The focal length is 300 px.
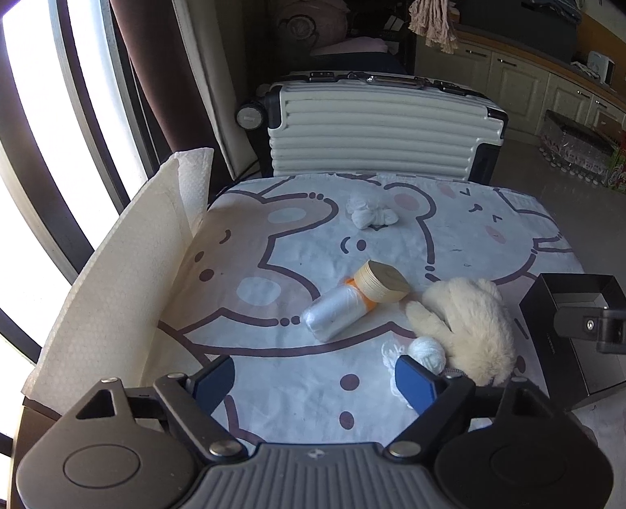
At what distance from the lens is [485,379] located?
9.90 inches

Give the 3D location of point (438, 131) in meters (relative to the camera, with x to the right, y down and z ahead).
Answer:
(0.240, -0.245, 0.522)

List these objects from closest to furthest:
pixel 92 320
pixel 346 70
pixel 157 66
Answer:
pixel 92 320, pixel 157 66, pixel 346 70

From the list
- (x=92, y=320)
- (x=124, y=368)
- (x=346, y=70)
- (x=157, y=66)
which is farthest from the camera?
(x=346, y=70)

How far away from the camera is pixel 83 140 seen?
35.0cm

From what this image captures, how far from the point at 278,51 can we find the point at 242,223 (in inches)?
19.03

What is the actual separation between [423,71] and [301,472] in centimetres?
146.0

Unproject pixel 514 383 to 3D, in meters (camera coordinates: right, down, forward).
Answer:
(0.068, 0.041, 0.078)

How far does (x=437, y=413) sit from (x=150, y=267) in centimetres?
38.4

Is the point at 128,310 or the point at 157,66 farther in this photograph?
the point at 157,66

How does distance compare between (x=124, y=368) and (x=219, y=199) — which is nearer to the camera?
(x=124, y=368)

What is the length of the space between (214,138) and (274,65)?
0.33 m

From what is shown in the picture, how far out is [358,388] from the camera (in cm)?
30.2

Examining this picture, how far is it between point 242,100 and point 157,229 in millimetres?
327

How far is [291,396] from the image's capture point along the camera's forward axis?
0.30m

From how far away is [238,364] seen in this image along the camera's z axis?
0.33m

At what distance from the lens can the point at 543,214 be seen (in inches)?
20.58

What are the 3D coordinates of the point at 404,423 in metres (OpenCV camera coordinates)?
(0.096, 0.173, 0.269)

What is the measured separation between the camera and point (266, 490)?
0.141 ft

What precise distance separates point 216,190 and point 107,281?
0.38m

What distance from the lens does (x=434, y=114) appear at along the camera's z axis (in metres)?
0.50

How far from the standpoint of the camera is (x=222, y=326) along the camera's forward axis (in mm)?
373
